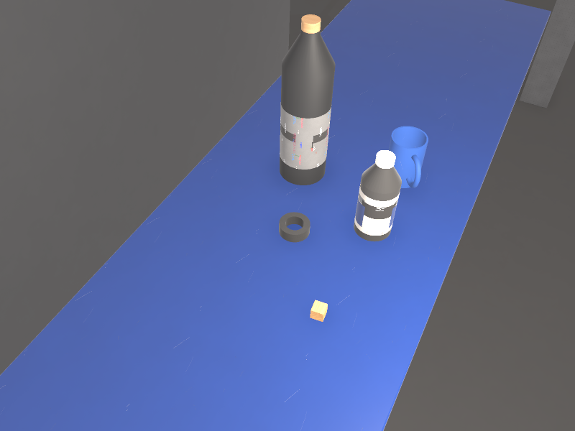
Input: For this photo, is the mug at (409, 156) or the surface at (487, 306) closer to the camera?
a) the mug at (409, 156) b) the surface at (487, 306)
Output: a
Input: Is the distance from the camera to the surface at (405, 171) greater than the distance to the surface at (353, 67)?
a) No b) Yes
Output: a
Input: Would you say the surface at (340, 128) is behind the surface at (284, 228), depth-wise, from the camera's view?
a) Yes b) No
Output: a
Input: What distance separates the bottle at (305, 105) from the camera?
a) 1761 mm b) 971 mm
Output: b
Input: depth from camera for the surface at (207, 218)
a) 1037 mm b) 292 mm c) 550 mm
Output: a
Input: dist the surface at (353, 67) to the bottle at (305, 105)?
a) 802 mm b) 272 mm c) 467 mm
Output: c
